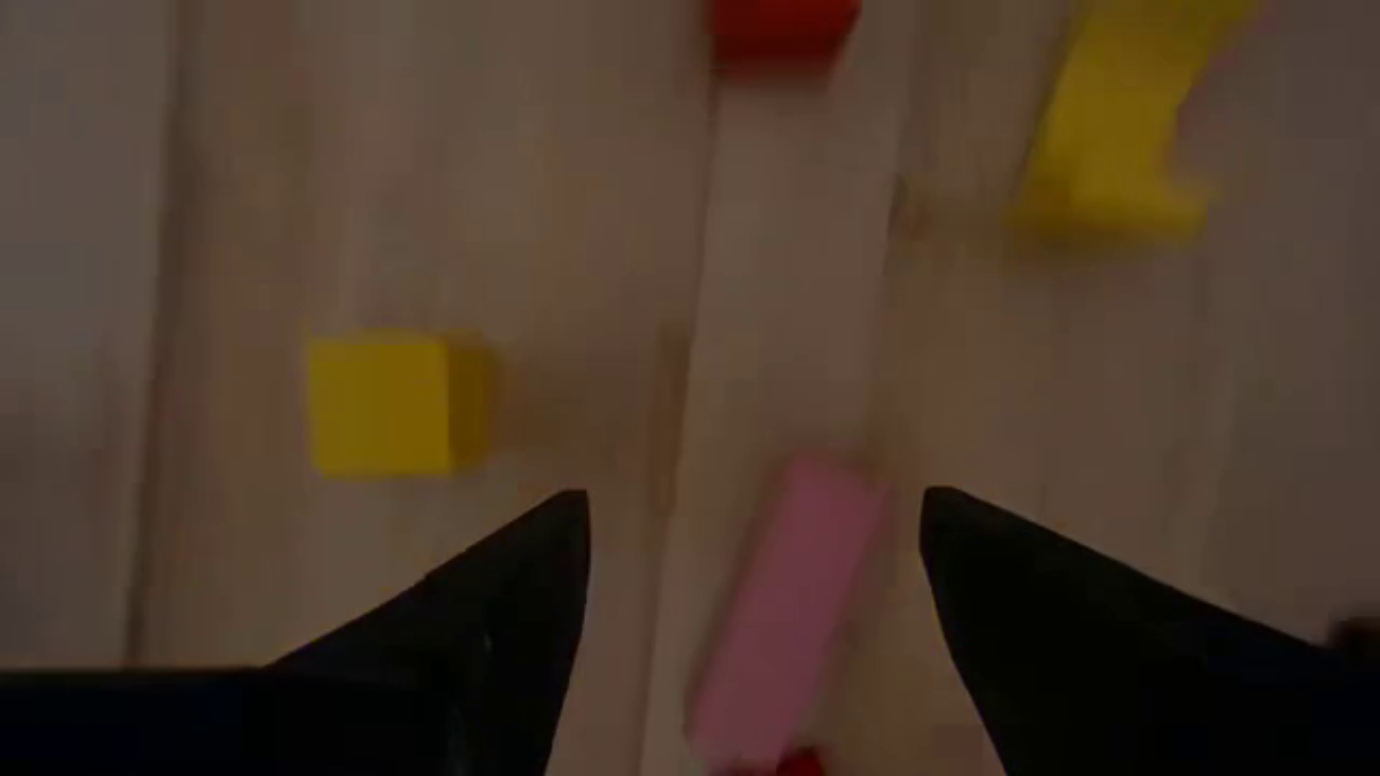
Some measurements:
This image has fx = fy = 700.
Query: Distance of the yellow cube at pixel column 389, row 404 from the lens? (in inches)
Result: 6.0 in
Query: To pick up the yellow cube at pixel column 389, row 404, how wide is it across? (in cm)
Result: 4.3 cm
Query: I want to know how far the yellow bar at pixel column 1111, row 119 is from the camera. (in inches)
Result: 6.4 in
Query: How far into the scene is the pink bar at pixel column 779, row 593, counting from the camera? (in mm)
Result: 175 mm
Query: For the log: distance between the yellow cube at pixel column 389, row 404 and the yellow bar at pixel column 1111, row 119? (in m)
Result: 0.179 m
